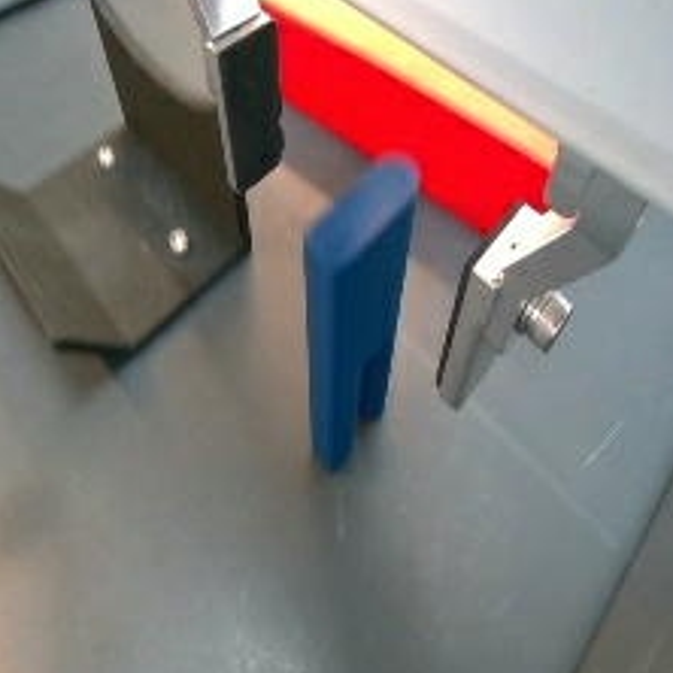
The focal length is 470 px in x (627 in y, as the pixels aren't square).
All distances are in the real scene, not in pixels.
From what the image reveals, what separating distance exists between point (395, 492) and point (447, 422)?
3.6 centimetres

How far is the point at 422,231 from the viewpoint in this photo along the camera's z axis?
27.5 centimetres

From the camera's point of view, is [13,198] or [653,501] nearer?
[653,501]

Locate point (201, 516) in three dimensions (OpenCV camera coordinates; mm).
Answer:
(-57, 57, 198)

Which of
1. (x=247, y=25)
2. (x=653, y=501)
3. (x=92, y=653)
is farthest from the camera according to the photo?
(x=653, y=501)

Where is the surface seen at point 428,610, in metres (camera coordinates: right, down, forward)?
(0.036, 0.081, 0.184)

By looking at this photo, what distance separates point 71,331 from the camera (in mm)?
201

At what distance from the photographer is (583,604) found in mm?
186

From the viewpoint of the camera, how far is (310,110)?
12.41 inches

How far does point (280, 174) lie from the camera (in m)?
0.29

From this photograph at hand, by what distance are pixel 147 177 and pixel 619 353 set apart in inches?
10.64

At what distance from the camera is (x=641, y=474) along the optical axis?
21.1 cm

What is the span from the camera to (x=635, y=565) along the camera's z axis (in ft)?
0.60

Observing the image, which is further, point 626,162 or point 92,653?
point 92,653

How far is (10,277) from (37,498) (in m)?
0.07

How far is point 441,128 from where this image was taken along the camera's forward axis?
0.840 feet

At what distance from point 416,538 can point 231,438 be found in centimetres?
8.8

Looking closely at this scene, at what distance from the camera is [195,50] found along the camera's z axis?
1.165ft

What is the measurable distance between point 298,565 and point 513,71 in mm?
160

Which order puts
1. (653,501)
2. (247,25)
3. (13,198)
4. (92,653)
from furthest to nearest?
1. (13,198)
2. (653,501)
3. (92,653)
4. (247,25)

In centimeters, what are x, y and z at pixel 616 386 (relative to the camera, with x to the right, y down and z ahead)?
(13.6, 1.8, 23.1)

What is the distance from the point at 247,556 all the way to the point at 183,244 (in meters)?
0.13

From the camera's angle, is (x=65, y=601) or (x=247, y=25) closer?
(x=247, y=25)
